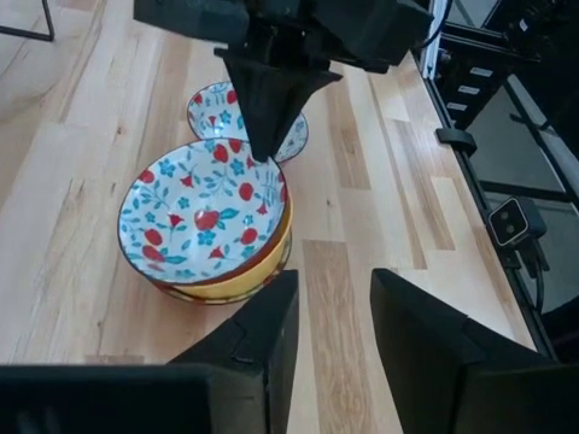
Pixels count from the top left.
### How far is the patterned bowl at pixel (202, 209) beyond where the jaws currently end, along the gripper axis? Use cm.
20.5 cm ahead.

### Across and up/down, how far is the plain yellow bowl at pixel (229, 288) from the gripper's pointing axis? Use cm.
Aligning the claw with the plain yellow bowl at pixel (229, 288) in gripper coordinates takes 6.0 cm to the left and 7.9 cm down.

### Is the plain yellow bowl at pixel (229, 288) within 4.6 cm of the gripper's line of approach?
no

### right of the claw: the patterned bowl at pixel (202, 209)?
no

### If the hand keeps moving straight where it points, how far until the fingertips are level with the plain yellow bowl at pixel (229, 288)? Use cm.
The plain yellow bowl at pixel (229, 288) is 13.8 cm ahead.

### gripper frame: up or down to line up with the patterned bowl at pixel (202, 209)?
In the gripper's frame, pointing straight at the patterned bowl at pixel (202, 209) requires the gripper to move down.

